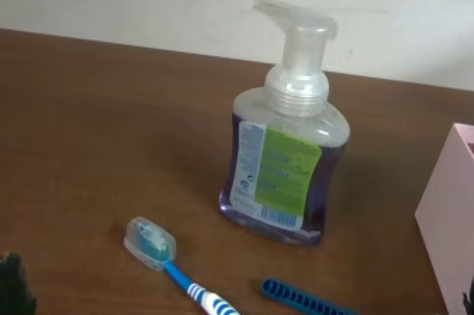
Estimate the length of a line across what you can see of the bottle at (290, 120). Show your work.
True size ≈ 16.4 cm
Edge pixels: (266, 235), (314, 13)
Size in pixels = √((314 - 266)² + (235 - 13)²) = 227 px
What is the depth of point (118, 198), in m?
0.358
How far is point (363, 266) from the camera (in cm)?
33.1
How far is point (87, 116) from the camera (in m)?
0.456
